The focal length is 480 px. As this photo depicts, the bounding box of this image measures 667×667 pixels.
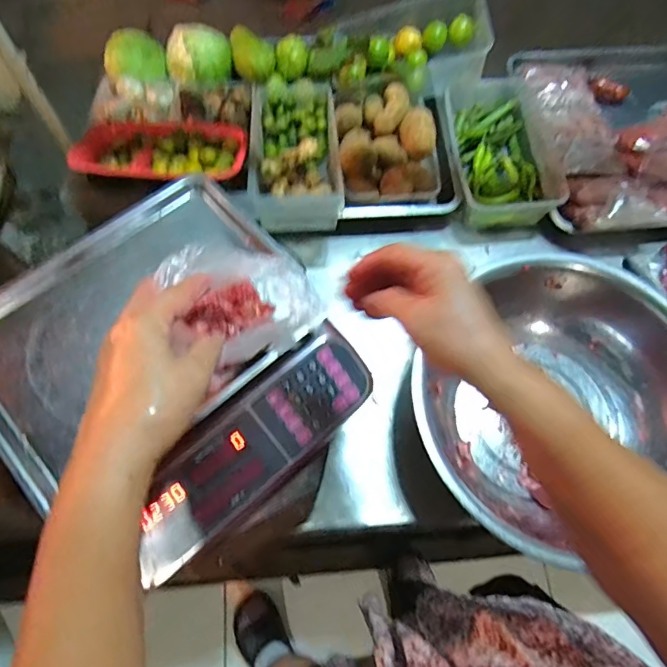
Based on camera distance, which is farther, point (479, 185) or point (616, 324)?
point (479, 185)

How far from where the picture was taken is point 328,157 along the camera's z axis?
2.590 feet

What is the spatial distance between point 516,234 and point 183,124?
55.5 cm

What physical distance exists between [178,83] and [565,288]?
2.204 feet

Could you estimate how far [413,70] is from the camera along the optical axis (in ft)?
2.616

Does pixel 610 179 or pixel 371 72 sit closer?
pixel 610 179

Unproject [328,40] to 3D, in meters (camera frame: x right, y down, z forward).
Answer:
(-0.009, -0.499, 0.822)

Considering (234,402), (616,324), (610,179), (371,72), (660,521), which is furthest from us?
(371,72)

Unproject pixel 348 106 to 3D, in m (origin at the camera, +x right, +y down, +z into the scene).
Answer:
(0.025, -0.378, 0.801)

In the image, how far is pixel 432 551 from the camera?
1.150 metres

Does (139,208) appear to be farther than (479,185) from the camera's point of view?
No

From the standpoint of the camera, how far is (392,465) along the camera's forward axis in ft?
2.097

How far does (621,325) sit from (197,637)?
1.059 meters

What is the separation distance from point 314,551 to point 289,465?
745 millimetres

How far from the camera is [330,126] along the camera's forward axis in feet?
2.550

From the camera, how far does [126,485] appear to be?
9.50 inches

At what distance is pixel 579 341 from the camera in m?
0.679

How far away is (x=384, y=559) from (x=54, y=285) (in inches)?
38.56

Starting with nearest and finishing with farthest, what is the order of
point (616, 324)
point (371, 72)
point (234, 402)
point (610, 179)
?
point (234, 402) < point (616, 324) < point (610, 179) < point (371, 72)

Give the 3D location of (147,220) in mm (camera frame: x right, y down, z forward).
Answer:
(-210, -128, 542)

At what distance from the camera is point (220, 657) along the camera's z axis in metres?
1.074

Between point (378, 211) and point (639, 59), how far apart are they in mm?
678

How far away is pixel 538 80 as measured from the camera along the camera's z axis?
2.917 feet
